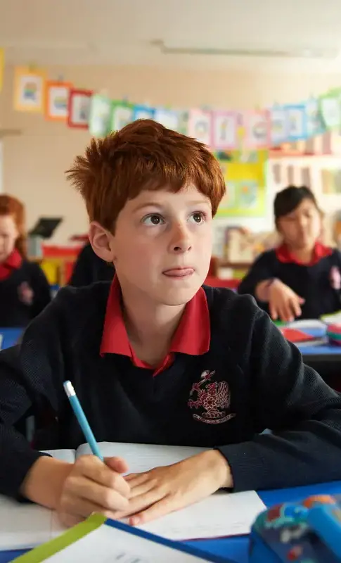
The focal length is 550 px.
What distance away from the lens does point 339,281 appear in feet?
7.88

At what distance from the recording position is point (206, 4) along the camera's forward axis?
11.8ft

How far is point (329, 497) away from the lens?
1.55 feet

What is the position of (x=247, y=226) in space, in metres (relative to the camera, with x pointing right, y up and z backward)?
(0.72, 0.52, -5.11)

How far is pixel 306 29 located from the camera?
13.2 ft

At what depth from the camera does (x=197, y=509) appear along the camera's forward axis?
62 cm

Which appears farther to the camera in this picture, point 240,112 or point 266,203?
point 266,203

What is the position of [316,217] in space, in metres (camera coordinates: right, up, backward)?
(0.64, 0.28, -2.39)

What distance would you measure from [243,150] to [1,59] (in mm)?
2726

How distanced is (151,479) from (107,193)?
0.42 m

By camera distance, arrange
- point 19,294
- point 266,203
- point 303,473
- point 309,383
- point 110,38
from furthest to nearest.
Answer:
point 266,203 → point 110,38 → point 19,294 → point 309,383 → point 303,473

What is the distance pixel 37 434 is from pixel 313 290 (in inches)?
65.7

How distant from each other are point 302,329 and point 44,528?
4.47 ft

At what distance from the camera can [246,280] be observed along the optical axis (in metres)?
2.42

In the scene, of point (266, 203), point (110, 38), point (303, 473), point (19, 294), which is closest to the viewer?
point (303, 473)

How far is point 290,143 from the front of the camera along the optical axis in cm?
503

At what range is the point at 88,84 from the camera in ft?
16.1

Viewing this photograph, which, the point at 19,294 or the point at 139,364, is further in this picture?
the point at 19,294

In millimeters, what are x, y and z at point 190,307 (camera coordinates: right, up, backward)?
(32, -43, -883)

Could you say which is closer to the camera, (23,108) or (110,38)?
(23,108)

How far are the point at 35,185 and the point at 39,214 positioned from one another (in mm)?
265

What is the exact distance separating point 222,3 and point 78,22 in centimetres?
103

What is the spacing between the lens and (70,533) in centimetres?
54
